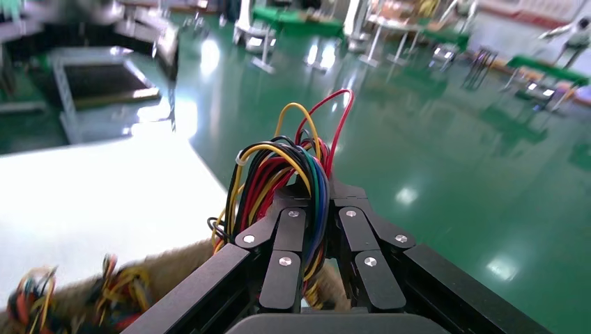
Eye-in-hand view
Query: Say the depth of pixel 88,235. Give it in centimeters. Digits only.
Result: 67.1
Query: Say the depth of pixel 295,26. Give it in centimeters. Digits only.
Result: 311.8
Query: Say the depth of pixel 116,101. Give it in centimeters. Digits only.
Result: 141.6
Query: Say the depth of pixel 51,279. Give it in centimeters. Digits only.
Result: 30.9
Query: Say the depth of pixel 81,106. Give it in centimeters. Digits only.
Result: 132.8
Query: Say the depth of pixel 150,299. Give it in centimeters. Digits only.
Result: 35.1
